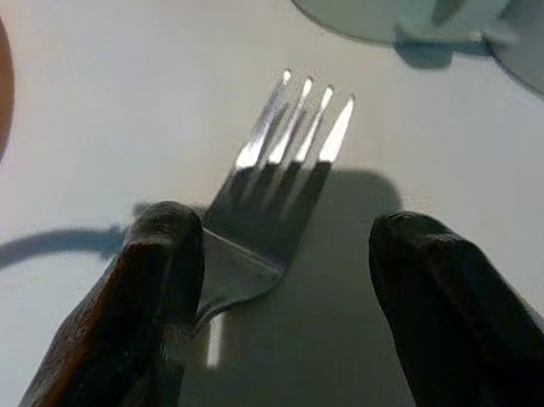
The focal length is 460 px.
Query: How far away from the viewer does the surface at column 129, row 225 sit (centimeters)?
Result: 12.1 cm
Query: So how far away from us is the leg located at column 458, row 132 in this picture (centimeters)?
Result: not found
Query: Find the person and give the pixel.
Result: no person in this image
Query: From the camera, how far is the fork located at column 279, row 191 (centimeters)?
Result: 13.2 cm
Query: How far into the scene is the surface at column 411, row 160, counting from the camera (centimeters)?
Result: 14.6 cm
